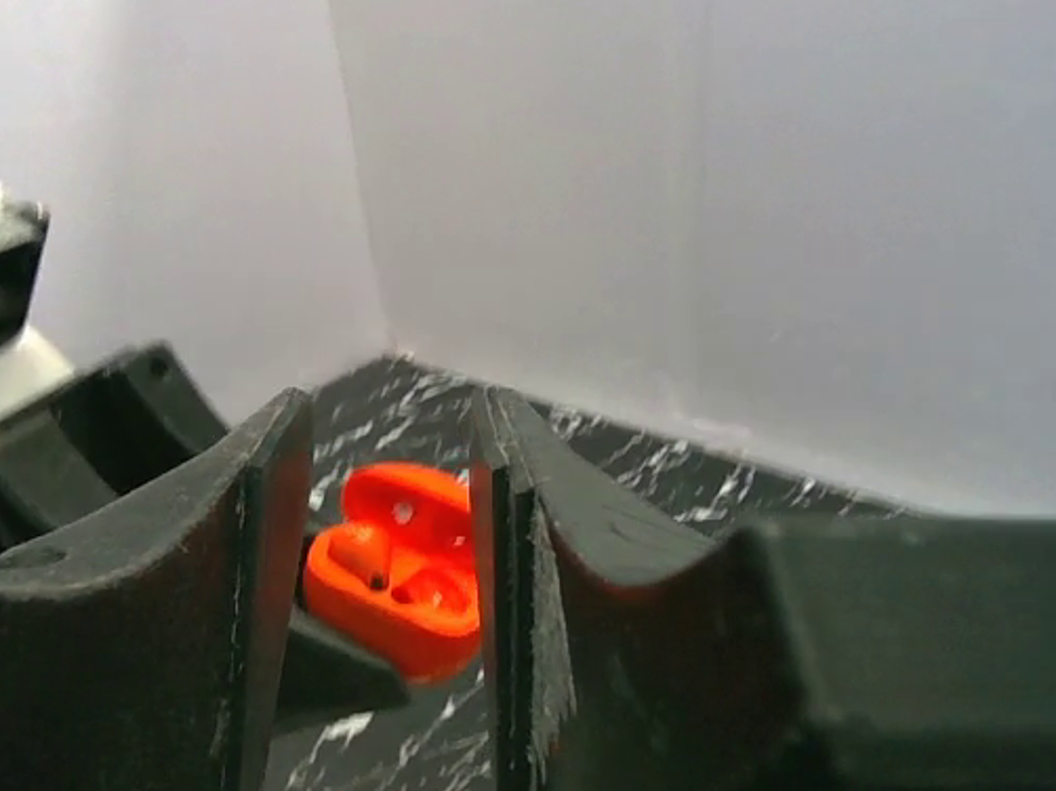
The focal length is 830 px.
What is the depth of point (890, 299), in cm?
56.3
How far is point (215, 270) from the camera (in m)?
0.818
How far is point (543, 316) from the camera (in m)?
0.798
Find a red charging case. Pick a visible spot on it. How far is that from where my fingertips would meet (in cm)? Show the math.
Where the fingertips would meet: at (389, 402), depth ≈ 14.9 cm
Red charging case: at (388, 575), depth ≈ 20.7 cm
Forward = object depth - fingertip depth = 20.7 - 14.9 = 5.8 cm
Right of the fingertips ≈ -0.4 cm
Down from the fingertips ≈ 5.0 cm
Straight-line distance = √(forward² + right² + down²) = √(5.8² + (-0.4)² + 5.0²) = 7.7 cm
